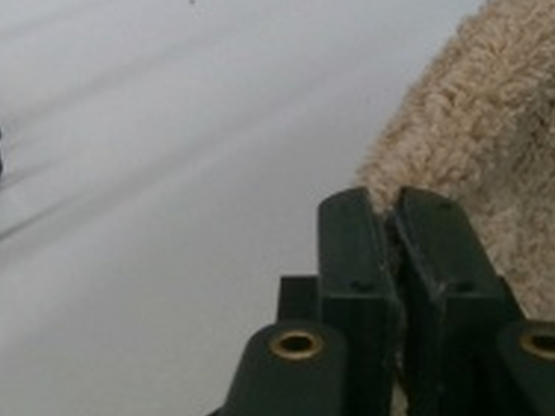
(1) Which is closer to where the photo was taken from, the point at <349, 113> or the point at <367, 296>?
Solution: The point at <367, 296>.
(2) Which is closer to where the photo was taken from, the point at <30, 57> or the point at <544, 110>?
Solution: The point at <544, 110>.
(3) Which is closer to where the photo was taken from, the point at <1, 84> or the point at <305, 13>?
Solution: The point at <1, 84>.
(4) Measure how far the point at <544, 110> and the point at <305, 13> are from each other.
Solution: 0.254 m.
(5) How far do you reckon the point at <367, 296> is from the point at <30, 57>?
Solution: 0.294 m.
